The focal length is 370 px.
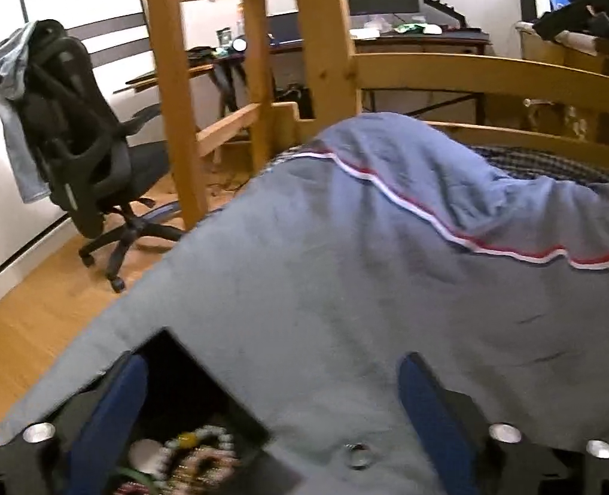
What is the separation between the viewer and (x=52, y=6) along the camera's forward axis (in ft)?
4.70

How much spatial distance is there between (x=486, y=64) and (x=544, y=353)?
0.54 metres

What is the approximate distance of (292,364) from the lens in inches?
12.36

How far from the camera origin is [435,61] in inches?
24.13

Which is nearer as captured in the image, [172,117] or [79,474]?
[79,474]

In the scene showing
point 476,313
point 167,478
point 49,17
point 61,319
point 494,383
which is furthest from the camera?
point 49,17

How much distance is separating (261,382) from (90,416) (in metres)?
0.24

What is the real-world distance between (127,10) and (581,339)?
2.78 m

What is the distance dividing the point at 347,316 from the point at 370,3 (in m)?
1.68

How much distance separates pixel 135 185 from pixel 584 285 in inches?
52.90

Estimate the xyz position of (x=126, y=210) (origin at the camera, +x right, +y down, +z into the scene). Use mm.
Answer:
(-765, -165, 1468)

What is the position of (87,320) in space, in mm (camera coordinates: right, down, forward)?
(-847, 281, 1252)

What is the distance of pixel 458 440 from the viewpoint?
0.246 ft

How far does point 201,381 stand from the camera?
27.0cm

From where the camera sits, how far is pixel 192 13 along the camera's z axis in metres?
1.97

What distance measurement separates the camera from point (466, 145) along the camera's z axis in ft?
2.20

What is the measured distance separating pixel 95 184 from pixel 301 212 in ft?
3.57

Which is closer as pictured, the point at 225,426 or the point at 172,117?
the point at 225,426

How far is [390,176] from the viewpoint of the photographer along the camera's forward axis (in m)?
0.45

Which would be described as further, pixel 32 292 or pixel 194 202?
pixel 32 292

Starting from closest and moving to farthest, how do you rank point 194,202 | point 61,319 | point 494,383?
point 494,383 → point 194,202 → point 61,319

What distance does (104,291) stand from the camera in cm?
139.1

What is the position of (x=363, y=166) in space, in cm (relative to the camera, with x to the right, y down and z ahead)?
(7.4, -10.2, 45.3)
